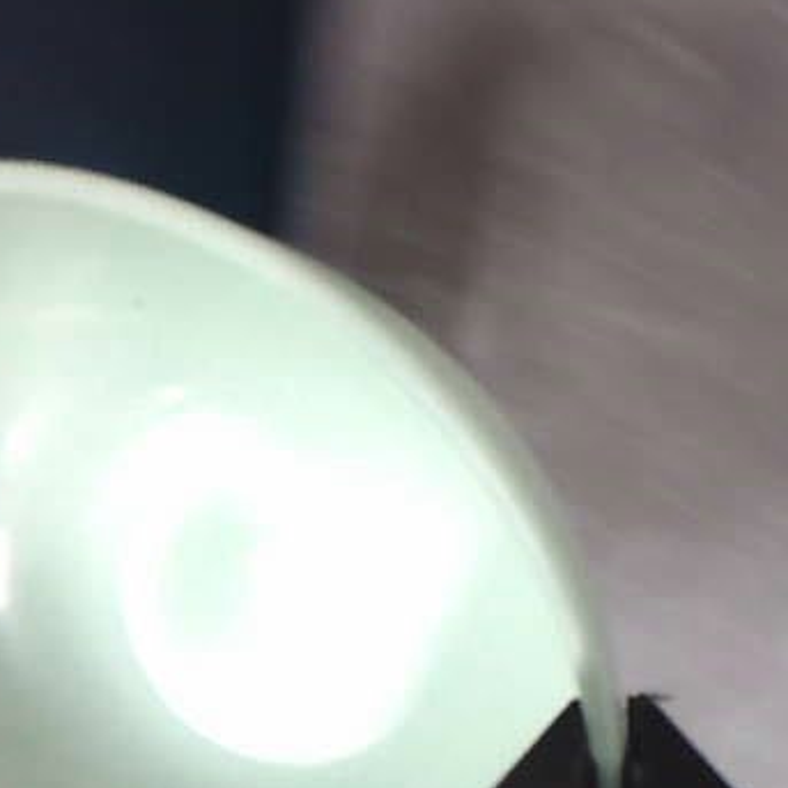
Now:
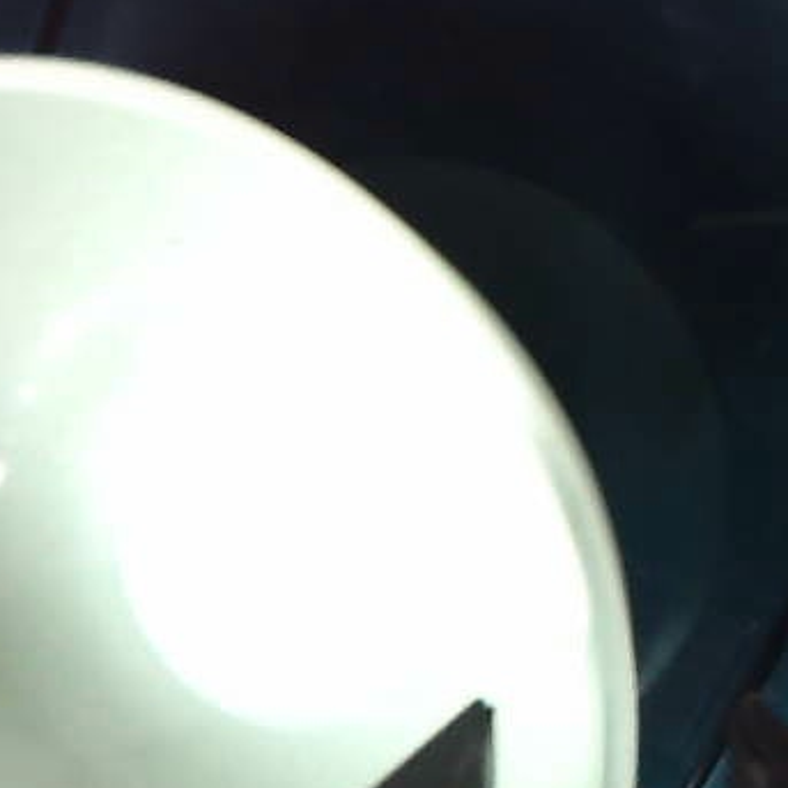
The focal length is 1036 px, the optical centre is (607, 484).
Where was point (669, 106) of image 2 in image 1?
out of view
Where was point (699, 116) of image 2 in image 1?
out of view
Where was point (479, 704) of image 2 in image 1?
on the gripper
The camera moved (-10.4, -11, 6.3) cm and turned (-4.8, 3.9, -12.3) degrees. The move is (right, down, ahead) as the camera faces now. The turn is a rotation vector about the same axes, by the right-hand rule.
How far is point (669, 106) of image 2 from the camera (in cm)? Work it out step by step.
Match in image 1: out of view, so can't triangulate
Depth ~ 14.4 cm
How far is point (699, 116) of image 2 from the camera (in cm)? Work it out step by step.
Match in image 1: out of view, so can't triangulate
Depth ~ 14.4 cm
